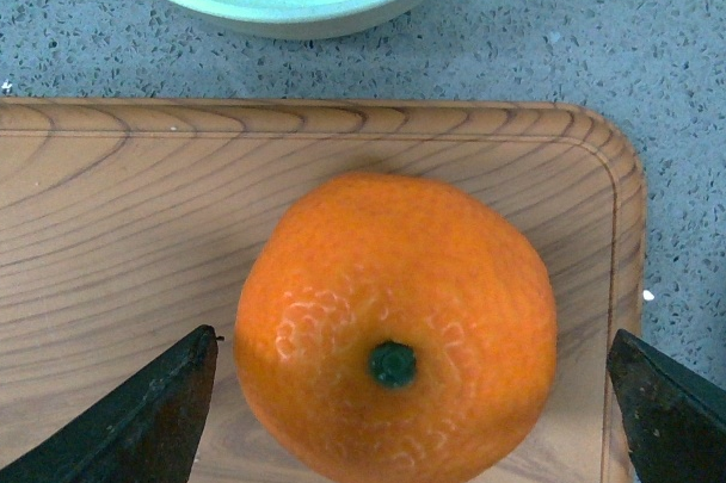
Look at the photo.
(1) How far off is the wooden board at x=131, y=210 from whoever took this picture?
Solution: approx. 15.2 centimetres
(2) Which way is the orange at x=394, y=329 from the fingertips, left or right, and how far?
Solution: 0.5 centimetres left
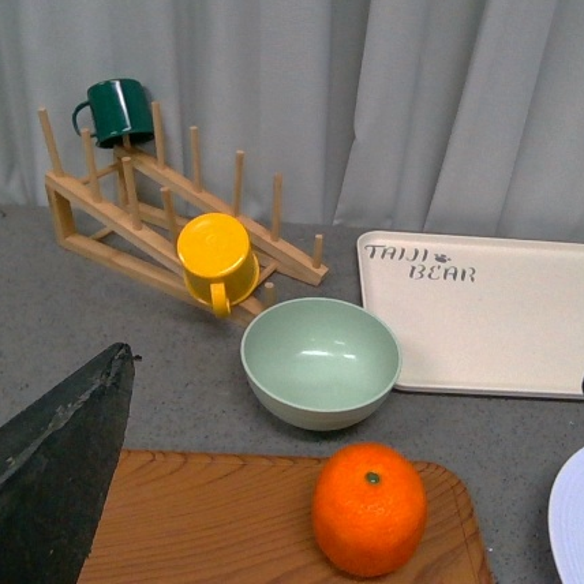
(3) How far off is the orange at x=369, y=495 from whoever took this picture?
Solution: approx. 32.5 centimetres
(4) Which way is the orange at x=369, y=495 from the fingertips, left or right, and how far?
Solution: 2.9 centimetres right
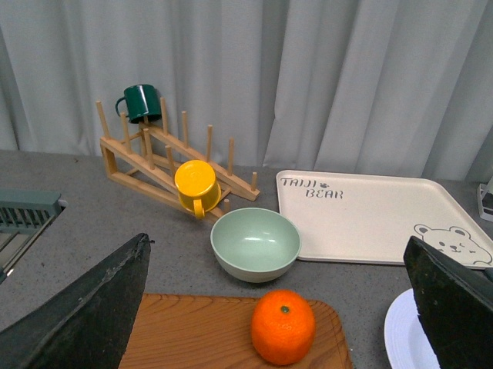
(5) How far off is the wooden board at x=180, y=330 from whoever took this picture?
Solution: approx. 37.6 centimetres
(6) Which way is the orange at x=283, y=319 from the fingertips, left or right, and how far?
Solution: 2.9 centimetres right
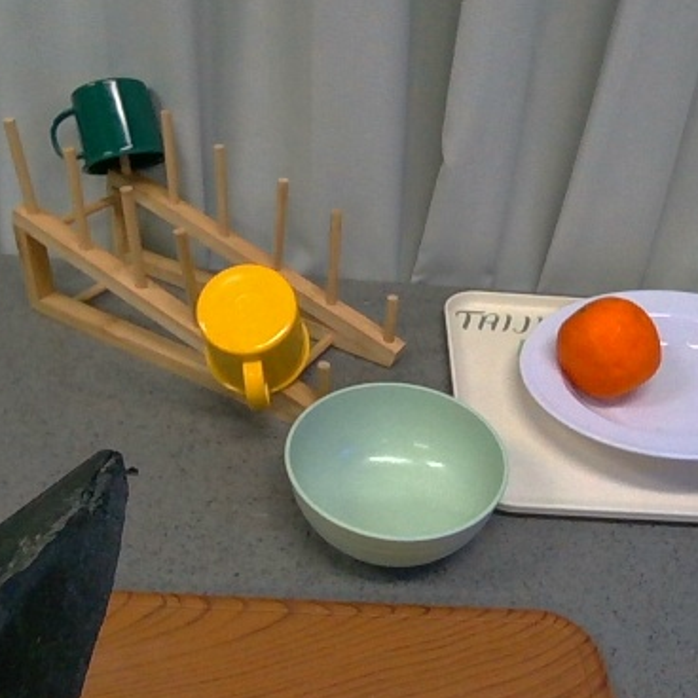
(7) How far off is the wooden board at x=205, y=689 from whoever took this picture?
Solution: approx. 37.4 centimetres
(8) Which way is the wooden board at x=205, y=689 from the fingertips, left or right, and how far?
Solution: 8.8 centimetres left
